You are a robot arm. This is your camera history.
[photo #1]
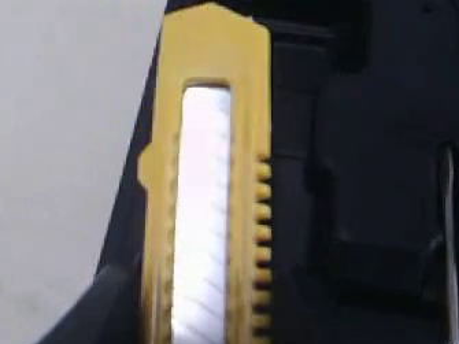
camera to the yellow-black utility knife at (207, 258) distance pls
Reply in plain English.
Its depth is about 0.114 metres.

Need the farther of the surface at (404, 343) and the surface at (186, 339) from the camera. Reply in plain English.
The surface at (404, 343) sits farther back.

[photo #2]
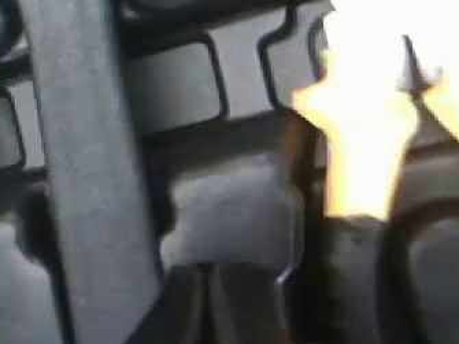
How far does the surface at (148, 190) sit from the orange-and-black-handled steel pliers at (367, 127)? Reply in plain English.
Straight line: 0.044 metres.

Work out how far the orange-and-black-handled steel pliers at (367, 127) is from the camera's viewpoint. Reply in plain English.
Estimated at 0.123 metres.

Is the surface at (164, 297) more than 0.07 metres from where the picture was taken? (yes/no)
yes

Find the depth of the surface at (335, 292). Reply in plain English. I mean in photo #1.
It's roughly 0.172 metres from the lens.

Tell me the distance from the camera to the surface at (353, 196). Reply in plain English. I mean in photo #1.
That's 0.173 metres.

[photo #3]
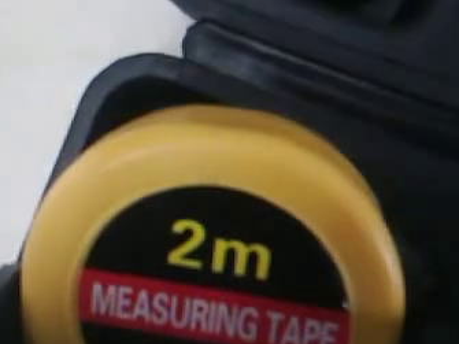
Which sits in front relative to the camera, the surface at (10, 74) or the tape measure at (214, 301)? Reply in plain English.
It's the tape measure at (214, 301).

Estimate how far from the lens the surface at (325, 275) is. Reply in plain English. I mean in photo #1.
The camera is 0.172 metres from the surface at (325, 275).

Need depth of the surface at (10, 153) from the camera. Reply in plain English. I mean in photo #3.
It's about 0.160 metres away.

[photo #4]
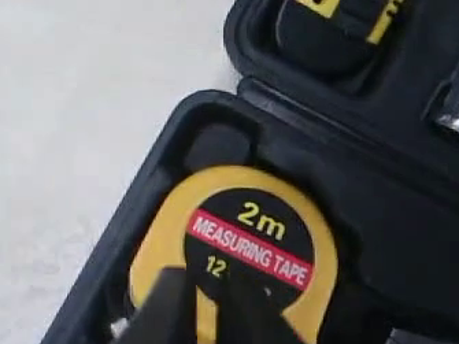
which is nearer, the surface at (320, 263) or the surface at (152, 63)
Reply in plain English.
The surface at (320, 263) is closer.

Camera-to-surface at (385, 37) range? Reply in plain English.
0.228 metres.

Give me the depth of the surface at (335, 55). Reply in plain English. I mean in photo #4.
Roughly 0.229 metres.

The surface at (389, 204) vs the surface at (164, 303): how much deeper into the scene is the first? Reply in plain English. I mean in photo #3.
The surface at (389, 204) sits 0.022 metres further back.

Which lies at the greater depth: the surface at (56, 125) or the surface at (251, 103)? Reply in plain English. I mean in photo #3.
The farther one is the surface at (56, 125).

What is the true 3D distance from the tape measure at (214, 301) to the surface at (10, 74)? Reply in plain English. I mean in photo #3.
The distance is about 0.090 metres.

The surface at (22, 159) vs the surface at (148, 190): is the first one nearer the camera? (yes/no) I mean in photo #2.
no

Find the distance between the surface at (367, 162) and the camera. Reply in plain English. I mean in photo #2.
That's 0.122 metres.

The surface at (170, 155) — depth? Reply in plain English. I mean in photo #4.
Estimated at 0.224 metres.

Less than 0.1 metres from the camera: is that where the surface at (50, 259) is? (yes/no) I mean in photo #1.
no

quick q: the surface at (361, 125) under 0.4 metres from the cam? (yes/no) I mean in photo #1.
yes

